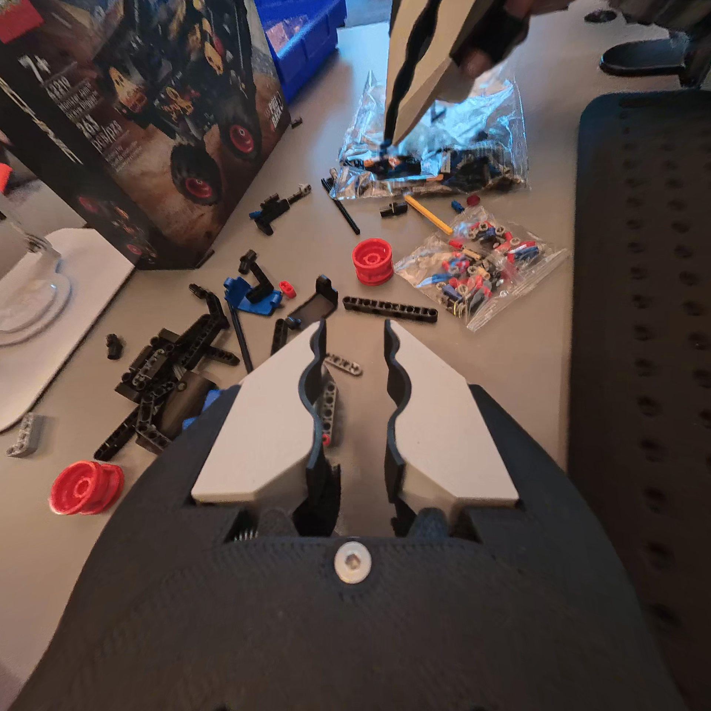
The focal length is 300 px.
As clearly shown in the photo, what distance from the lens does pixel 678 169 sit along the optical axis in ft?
0.689

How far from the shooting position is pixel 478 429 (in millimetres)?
78

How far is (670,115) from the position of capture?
0.237 metres

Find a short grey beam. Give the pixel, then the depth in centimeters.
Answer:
[344, 363], 20.7 centimeters

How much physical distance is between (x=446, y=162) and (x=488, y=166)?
0.120 ft

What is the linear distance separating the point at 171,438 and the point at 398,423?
18.5cm

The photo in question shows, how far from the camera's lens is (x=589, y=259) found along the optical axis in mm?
199

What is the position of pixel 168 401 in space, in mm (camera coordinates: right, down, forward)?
(-131, 32, 208)

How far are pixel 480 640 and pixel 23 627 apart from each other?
26.6 cm

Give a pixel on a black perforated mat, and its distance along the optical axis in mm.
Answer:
[646,346], 159 mm

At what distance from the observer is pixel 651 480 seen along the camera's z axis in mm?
132

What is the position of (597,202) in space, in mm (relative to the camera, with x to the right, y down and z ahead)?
(176, -112, 217)

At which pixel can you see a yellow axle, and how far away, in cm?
(427,213), 25.4 cm

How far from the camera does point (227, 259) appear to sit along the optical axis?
11.25 inches

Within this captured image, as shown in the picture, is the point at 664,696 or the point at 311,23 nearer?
the point at 664,696

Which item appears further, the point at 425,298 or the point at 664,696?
the point at 425,298

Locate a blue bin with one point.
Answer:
(304, 38)

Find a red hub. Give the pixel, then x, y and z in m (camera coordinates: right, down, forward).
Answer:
(372, 261), at (0.014, -0.074, 0.235)

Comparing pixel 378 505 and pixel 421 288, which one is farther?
pixel 421 288

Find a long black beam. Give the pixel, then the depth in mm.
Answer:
(390, 309), 216 mm

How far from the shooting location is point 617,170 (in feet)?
0.726

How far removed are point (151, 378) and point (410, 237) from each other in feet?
0.760

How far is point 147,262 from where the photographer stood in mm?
288
